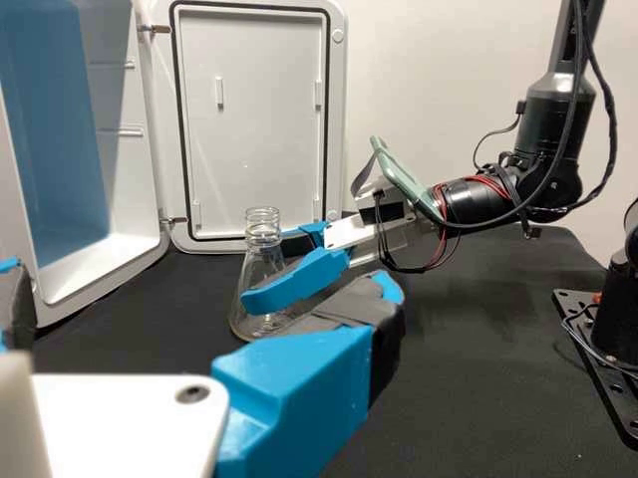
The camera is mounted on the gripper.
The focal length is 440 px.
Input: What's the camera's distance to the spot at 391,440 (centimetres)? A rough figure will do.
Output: About 33 centimetres.
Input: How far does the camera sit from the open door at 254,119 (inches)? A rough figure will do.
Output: Its depth is about 25 inches.
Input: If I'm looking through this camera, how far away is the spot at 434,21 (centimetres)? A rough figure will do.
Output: Estimated at 73 centimetres.
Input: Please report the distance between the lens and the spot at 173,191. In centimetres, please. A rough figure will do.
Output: Maybe 63 centimetres.
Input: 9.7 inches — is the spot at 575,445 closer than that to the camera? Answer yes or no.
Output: No
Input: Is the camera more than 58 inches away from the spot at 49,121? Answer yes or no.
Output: No
